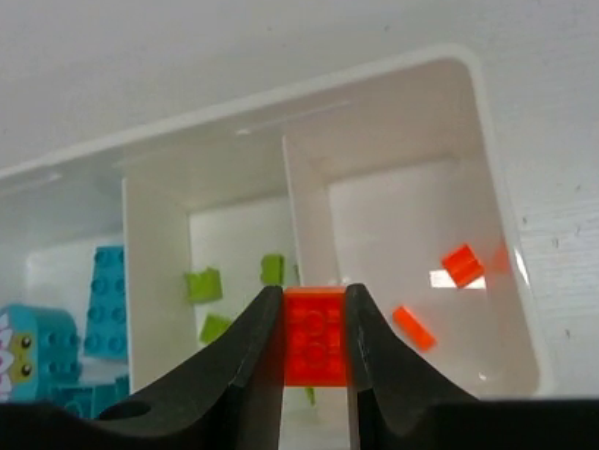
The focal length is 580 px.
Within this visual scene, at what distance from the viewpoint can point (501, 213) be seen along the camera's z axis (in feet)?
0.659

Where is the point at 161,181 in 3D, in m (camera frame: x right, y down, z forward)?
(-0.071, -0.023, 0.304)

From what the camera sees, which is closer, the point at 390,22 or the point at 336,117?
the point at 336,117

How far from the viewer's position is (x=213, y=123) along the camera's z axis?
10.06 inches

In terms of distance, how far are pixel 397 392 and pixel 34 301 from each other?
0.353m

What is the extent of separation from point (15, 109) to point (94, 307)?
0.183 m

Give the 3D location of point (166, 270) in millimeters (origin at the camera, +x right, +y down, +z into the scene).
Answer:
(-70, 24, 311)

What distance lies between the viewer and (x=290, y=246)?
12.71 inches

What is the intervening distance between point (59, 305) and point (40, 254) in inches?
1.52

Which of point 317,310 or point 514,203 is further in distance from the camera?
point 514,203

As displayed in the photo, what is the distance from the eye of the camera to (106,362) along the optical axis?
34.5 cm

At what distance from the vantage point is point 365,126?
269mm

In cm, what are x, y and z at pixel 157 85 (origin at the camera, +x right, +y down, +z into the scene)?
(-9.3, -9.2, 38.8)

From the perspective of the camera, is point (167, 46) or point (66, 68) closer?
point (167, 46)

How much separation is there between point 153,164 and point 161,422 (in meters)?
0.232

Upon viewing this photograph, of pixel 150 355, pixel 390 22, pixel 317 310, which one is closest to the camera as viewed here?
pixel 317 310

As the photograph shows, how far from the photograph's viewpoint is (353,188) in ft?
1.048

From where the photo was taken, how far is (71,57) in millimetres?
421

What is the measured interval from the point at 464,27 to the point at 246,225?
0.168m

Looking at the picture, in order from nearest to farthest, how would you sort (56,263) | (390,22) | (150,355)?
(150,355) < (390,22) < (56,263)

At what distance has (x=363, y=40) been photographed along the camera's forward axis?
1.127 feet

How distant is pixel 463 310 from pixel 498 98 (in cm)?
11.6

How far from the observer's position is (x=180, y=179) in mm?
304
